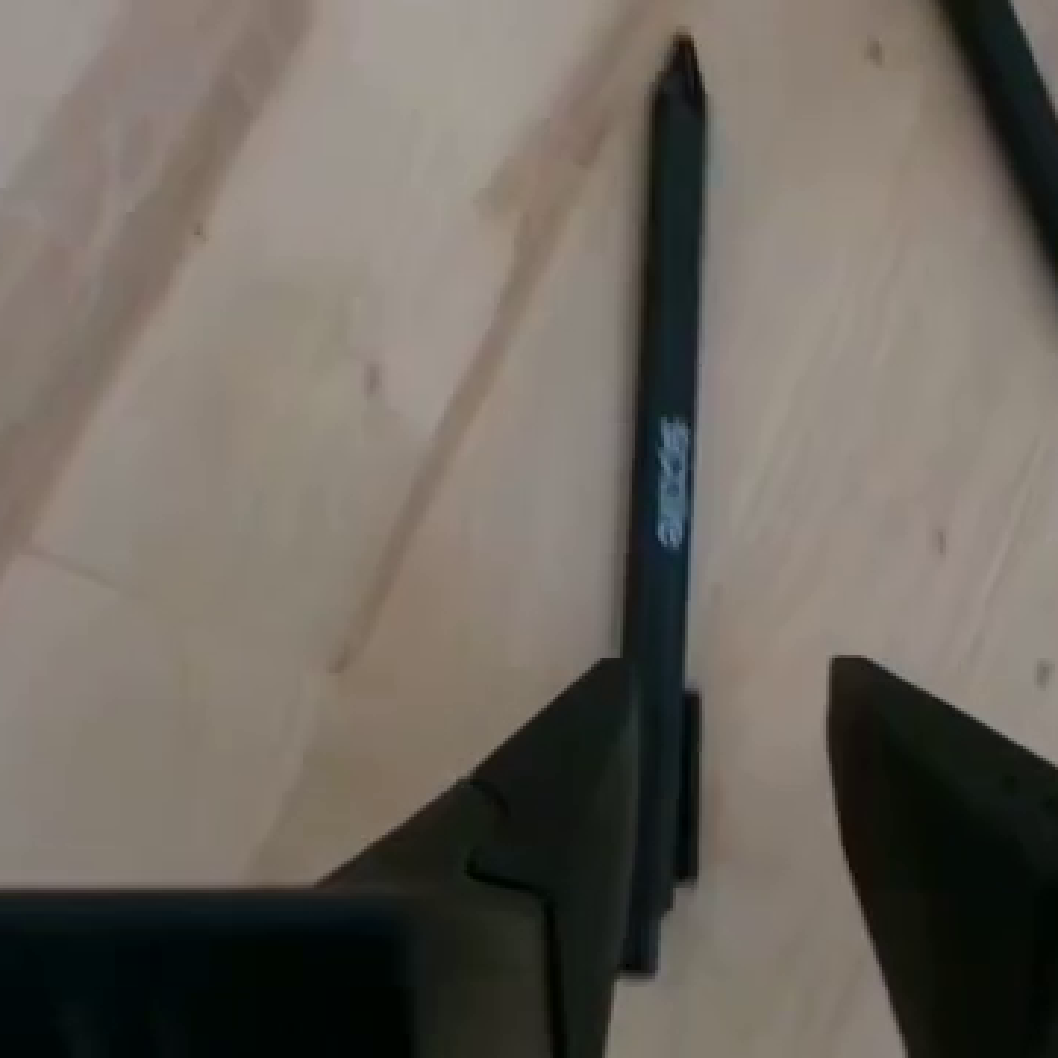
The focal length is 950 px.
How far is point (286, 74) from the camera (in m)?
0.143
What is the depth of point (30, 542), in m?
0.130
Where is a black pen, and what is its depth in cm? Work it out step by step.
Position in the image: (680, 113)
Opposite edges: (656, 965), (668, 60)
Apparent span = sqrt((668 - 656)**2 + (965 - 60)**2) = 905 px
Physical span ~ 14.3 cm
Depth = focal length * physical span / apparent span = 950 * 14.3 / 905 = 15.0 cm
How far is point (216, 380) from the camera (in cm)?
13.8
